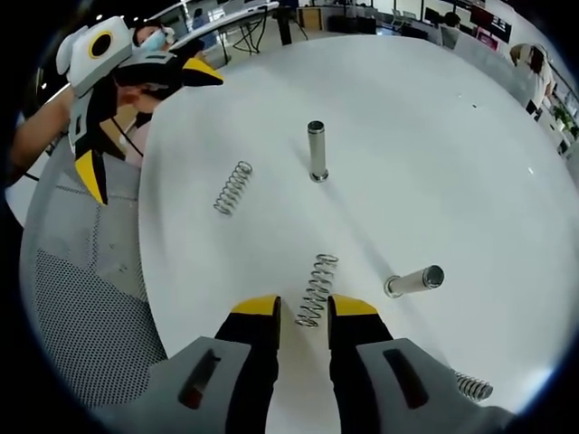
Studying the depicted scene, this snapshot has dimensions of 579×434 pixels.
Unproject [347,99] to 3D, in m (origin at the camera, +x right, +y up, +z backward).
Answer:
(0.068, 0.156, -0.220)

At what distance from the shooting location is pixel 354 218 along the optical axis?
0.144 meters

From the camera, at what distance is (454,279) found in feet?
0.356

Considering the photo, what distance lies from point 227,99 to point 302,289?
0.304 m

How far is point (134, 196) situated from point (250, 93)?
0.244 meters

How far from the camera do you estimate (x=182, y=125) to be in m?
0.255

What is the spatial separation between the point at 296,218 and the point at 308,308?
0.069 metres

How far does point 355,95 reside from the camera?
22.3 cm

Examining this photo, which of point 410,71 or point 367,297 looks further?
point 410,71

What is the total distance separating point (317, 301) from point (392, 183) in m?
0.117

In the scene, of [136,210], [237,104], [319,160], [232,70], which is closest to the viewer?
[319,160]

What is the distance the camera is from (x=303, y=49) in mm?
365

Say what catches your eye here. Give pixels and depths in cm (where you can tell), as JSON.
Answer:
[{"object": "smooth white table", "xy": [451, 136], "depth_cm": 17.4}, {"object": "coiled wire spring", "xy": [316, 287]}]

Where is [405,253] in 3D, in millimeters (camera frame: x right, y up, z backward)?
(81, -30, -126)

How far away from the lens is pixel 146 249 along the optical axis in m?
0.157

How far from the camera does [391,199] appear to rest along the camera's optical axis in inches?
5.81

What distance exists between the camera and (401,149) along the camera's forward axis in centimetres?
17.0

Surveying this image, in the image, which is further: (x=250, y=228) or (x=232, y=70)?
(x=232, y=70)
